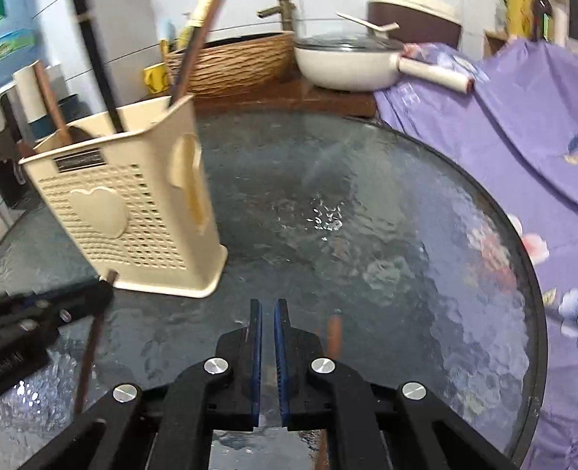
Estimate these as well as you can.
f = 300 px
Estimate the distance from the camera to the spot at pixel (126, 461). Report lengths in inches. Tell me briefly.
1.8 inches or so.

Depth order question: does the spot at pixel (48, 316) come after the spot at pixel (215, 380) going away from the camera? (Y/N)
Y

Estimate the distance from the camera to the spot at pixel (151, 54). Report lengths in inches. Tell me briefly.
36.0 inches or so.

